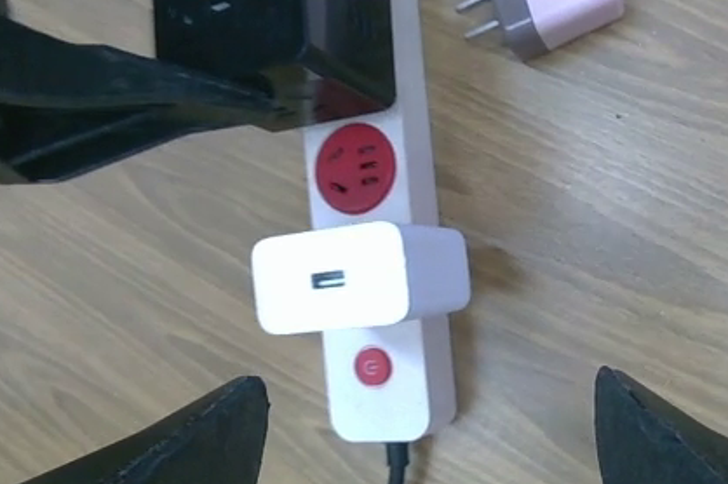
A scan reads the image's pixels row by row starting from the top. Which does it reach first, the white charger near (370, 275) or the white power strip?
the white charger

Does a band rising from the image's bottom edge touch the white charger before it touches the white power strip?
no

